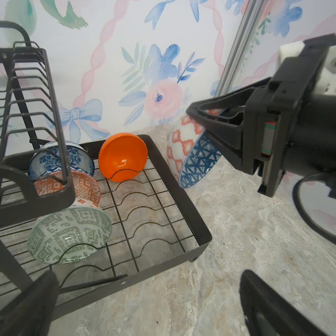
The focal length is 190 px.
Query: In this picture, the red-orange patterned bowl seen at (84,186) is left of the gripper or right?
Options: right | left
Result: left
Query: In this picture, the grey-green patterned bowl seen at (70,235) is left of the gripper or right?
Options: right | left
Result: left
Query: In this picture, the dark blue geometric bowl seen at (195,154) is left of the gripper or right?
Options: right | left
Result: right
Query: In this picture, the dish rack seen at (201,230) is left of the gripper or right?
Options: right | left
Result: right
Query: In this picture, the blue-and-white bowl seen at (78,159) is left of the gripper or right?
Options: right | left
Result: left
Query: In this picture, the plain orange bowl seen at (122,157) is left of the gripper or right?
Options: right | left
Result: left
